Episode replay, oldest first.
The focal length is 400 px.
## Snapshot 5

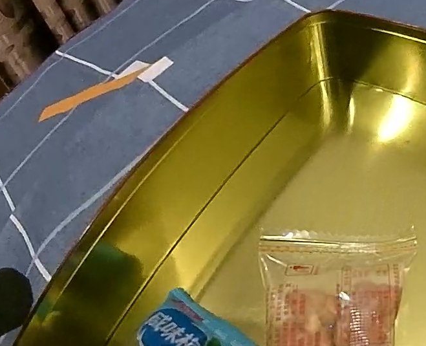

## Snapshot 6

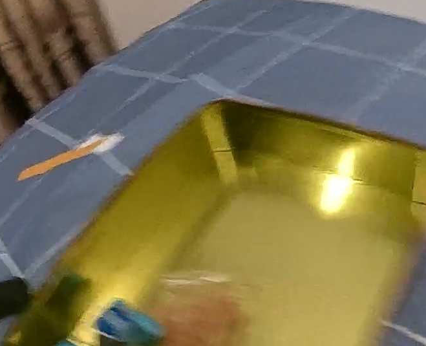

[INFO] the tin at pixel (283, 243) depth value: 0.244 m
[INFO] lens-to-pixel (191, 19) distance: 0.597 m
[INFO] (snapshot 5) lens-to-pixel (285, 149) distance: 0.199 m
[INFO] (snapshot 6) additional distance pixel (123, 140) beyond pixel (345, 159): 0.113 m
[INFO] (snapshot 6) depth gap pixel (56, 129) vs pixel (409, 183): 0.239 m
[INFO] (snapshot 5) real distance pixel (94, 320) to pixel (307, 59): 0.163 m
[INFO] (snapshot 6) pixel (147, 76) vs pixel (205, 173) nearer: pixel (205, 173)
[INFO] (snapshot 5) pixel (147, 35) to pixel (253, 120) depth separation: 0.164 m
